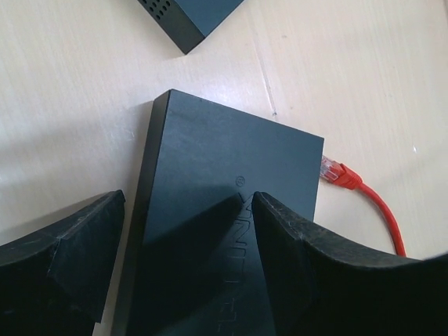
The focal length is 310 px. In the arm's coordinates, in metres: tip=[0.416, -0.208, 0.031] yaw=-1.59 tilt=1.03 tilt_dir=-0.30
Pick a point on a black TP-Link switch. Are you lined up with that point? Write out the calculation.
Black TP-Link switch: pixel (191, 2)
Spot straight below the gripper: (187, 197)
Offset right in the image ~ -0.003 m
Offset up in the image ~ 0.092 m
Image right, in the arm's axes = (cos(yaw), sin(yaw)) = (cos(-1.59), sin(-1.59)) = (-0.019, -1.000)
Image up, in the arm's axes = (-sin(yaw), cos(yaw)) = (1.000, -0.019)
Move = offset right * image right + offset up * image up = -0.003 * (-0.019, -1.000) + 0.092 * (1.000, -0.019) = (0.092, 0.001) m
Goal = tip + move = (0.416, -0.208) + (0.092, 0.001) = (0.508, -0.207) m
Distance to move = sqrt(0.092**2 + 0.001**2) = 0.092 m
Lined up (within 0.02 m)? 0.092 >= 0.02, so no
